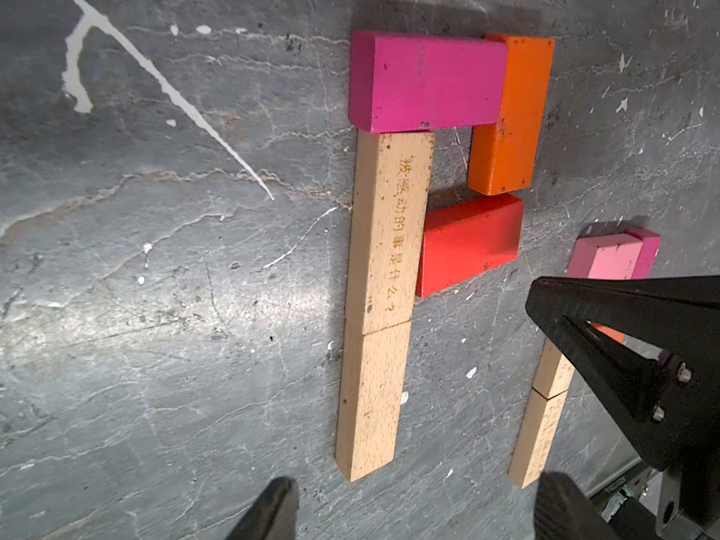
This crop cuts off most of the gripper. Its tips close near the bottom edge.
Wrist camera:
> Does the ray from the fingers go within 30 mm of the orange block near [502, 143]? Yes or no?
No
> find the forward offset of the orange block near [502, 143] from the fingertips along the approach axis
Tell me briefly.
Estimated 129 mm.
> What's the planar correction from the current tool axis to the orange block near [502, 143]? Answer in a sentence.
It's 34 mm to the right and 35 mm up in the gripper's frame.
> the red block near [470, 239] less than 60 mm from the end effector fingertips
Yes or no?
No
